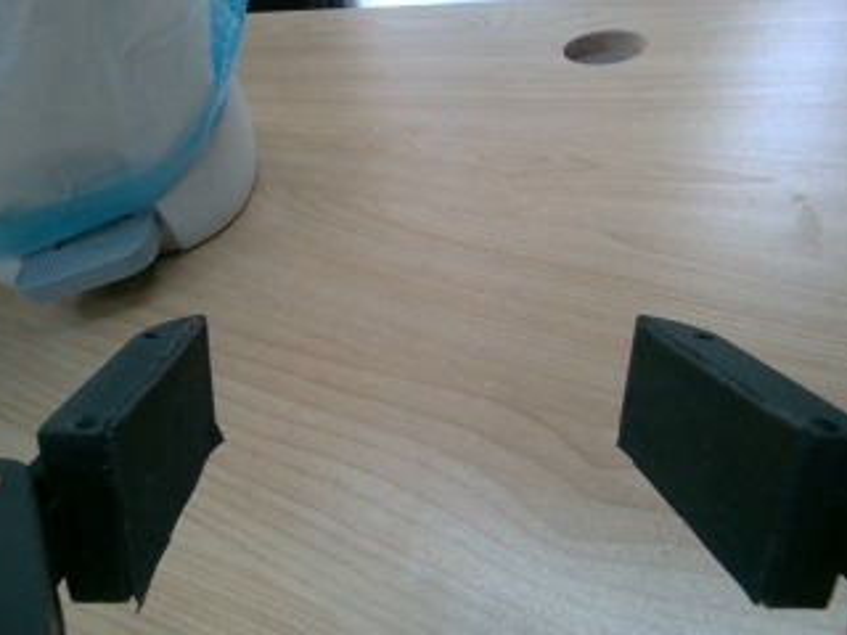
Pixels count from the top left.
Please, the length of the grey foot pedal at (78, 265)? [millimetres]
About 67 millimetres
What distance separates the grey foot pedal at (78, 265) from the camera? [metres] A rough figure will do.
About 0.27 metres
